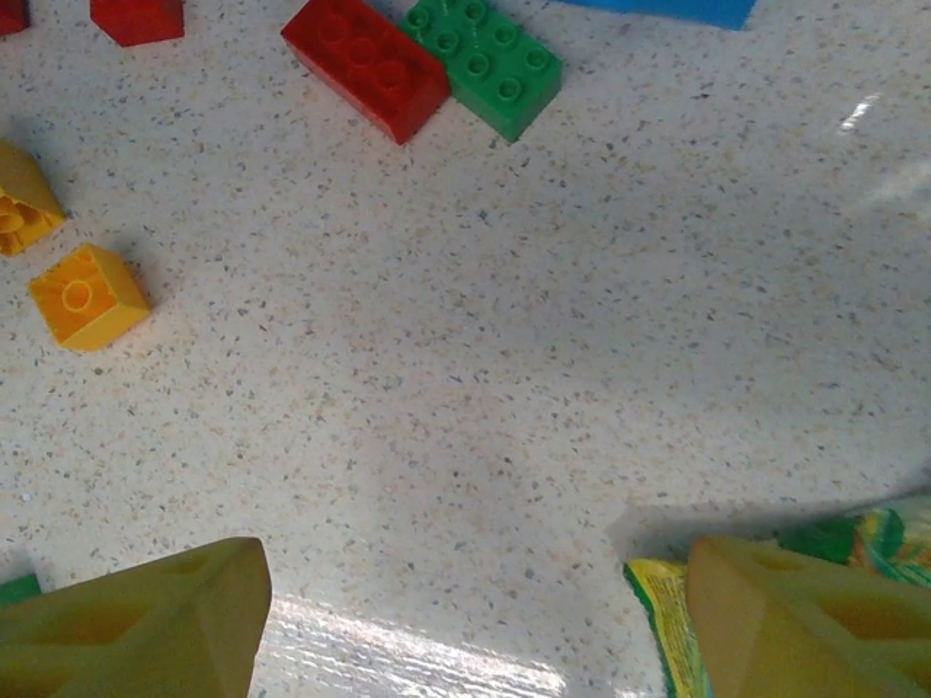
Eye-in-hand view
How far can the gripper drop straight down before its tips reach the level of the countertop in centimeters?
about 13.3 centimetres
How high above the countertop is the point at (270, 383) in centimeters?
about 0.0 centimetres
